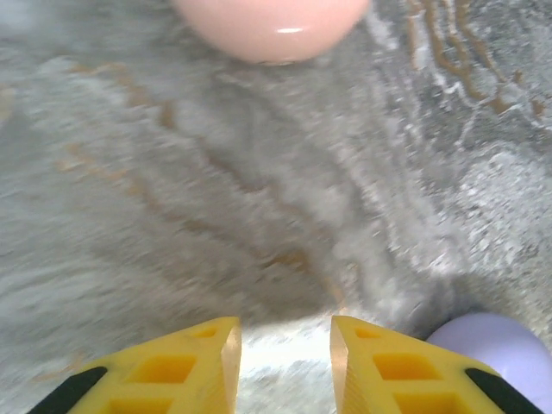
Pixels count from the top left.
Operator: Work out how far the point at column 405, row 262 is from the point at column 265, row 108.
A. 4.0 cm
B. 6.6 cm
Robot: B. 6.6 cm
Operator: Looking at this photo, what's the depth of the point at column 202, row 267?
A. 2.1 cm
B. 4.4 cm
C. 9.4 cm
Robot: C. 9.4 cm
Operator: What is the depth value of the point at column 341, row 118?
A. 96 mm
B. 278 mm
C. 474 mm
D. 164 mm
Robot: A. 96 mm
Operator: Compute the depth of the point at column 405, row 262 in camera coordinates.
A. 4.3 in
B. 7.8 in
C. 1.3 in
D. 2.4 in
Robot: A. 4.3 in
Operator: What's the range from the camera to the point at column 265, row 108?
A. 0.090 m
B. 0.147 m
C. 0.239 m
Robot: A. 0.090 m
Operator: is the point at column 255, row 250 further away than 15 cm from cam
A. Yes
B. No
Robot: B. No
